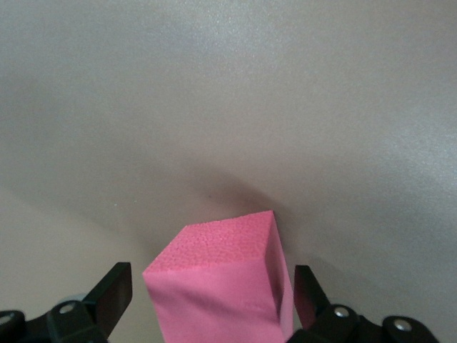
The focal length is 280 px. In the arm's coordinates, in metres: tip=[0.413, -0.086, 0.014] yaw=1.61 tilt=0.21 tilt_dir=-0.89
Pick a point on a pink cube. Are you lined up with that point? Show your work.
Pink cube: pixel (219, 287)
Where the gripper would land: (213, 279)
Offset right in the picture ≈ 0.012 m
Offset up in the picture ≈ 0.021 m (measured in the arm's xy plane; from this camera angle, the point appears below the landing spot)
Picture right, in the arm's axes = (cos(yaw), sin(yaw)) = (cos(1.61), sin(1.61)) = (-0.039, 0.999)
Picture up, in the arm's axes = (-sin(yaw), cos(yaw)) = (-0.999, -0.039)
Move = offset right × picture right + offset up × picture up = 0.012 × (-0.039, 0.999) + 0.021 × (-0.999, -0.039) = (-0.021, 0.011) m
Goal = tip + move = (0.413, -0.086) + (-0.021, 0.011) = (0.392, -0.075) m
Length of the move = √((-0.021)² + 0.011²) = 0.024 m
Lined up (within 0.02 m)? 0.024 ≥ 0.02, so no
